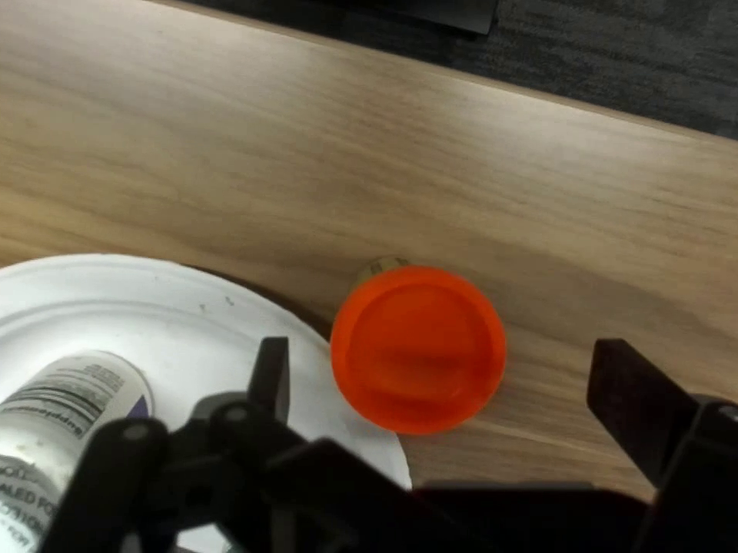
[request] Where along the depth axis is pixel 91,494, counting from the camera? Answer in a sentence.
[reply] The distance from the camera to pixel 91,494 is 3.5 inches.
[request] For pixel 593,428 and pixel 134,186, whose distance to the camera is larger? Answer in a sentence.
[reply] Of pixel 593,428 and pixel 134,186, the camera is farther from pixel 593,428.
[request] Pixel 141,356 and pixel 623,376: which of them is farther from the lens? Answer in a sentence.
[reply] Depth comparison of pixel 141,356 and pixel 623,376: the farther is pixel 141,356.
